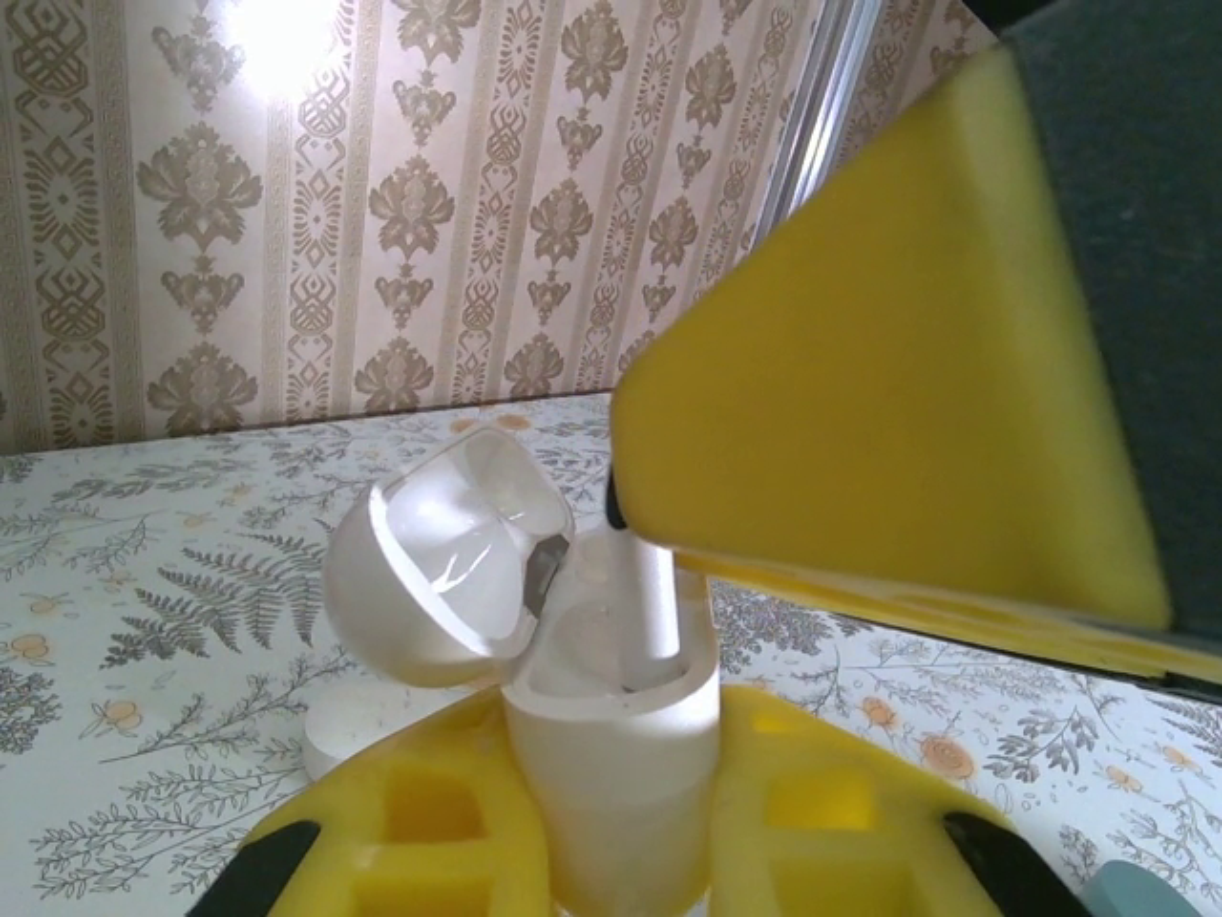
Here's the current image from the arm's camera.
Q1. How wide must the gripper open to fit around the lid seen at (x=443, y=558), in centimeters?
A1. 2.1 cm.

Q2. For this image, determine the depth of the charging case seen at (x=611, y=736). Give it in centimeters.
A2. 6.3 cm.

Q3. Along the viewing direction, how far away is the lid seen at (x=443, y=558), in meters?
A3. 0.071 m.

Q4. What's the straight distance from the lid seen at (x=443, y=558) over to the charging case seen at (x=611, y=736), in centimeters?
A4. 2.3 cm.

